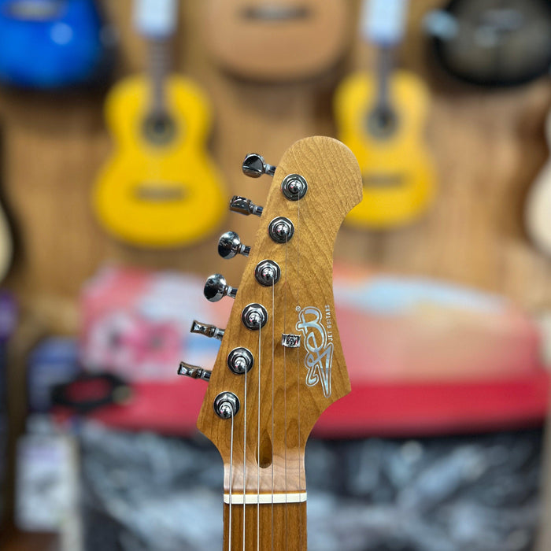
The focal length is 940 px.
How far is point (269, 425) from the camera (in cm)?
50.4
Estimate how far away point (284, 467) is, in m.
0.504
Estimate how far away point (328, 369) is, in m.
0.505
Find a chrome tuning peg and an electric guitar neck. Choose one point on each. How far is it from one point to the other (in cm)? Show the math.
Chrome tuning peg: at (257, 166), depth ≈ 46.8 cm
Electric guitar neck: at (277, 344), depth ≈ 49.8 cm
Difference across the image ≈ 9.1 cm
Depth difference = 49.8 - 46.8 = 3.0 cm
Distance = sqrt(difference across the image^2 + depth difference^2) = sqrt(9.1^2 + 3.0^2) = 9.6 cm
